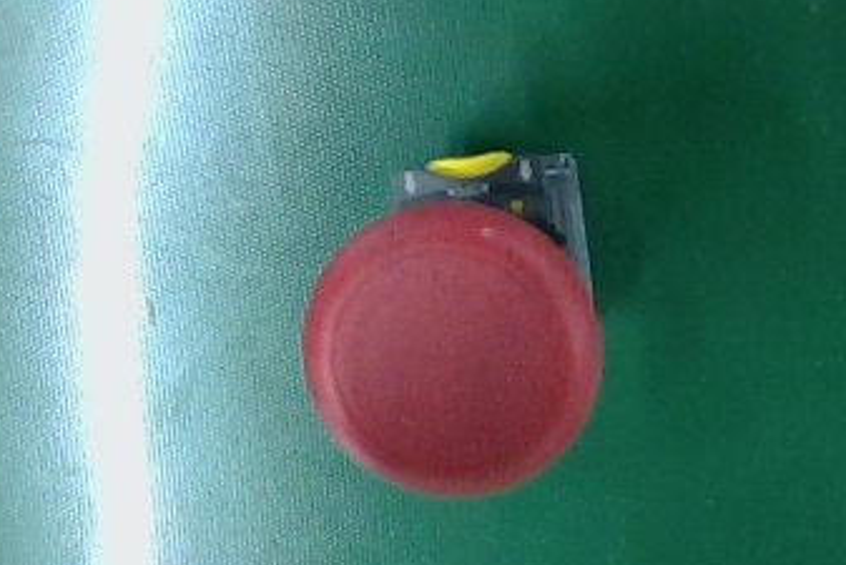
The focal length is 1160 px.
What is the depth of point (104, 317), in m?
0.227
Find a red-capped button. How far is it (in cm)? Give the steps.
Location: (450, 335)
Opposite edges: (305, 349), (601, 349)
Size in the image = 601 − 305 = 296 px
True size ≈ 4.6 cm
Depth = focal length × true size ÷ size in the image = 1160 × 4.6 ÷ 296 = 18.0 cm
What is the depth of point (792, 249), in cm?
21.6
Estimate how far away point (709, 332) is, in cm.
22.0
